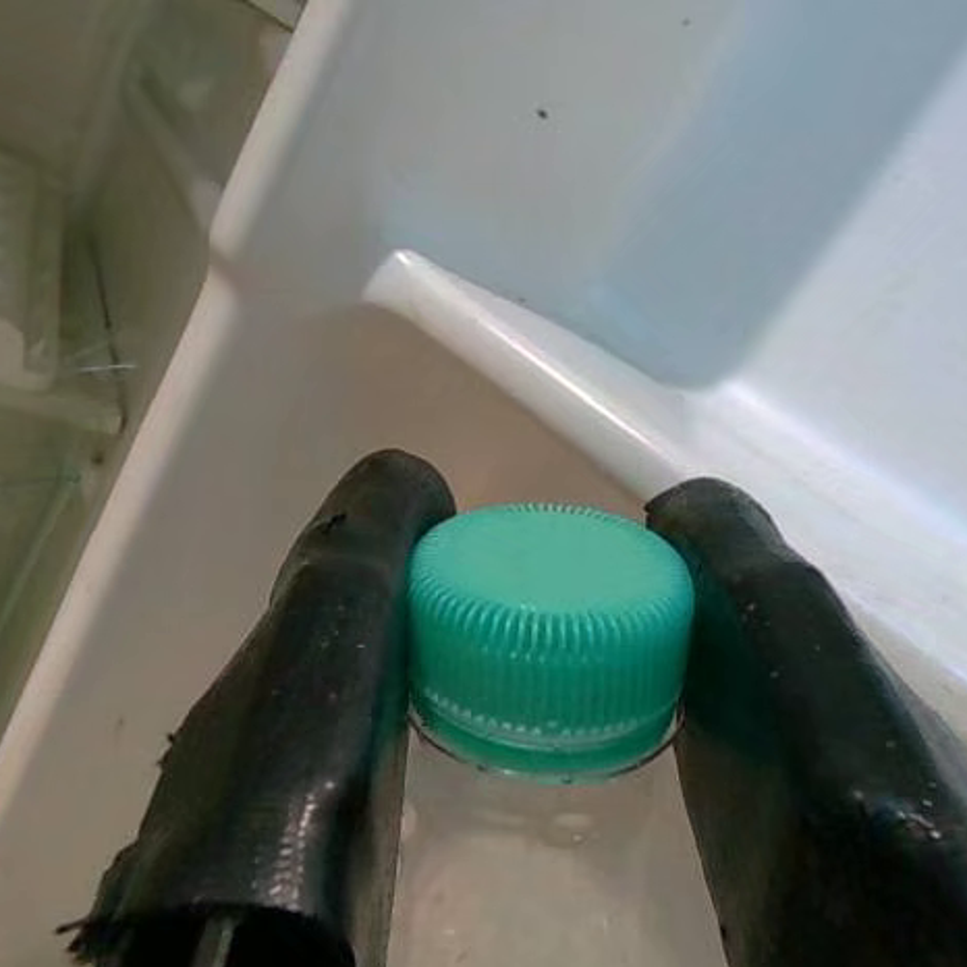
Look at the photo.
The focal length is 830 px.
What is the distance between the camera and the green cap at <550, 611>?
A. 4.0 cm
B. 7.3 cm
B

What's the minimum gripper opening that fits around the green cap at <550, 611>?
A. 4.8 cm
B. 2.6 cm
B

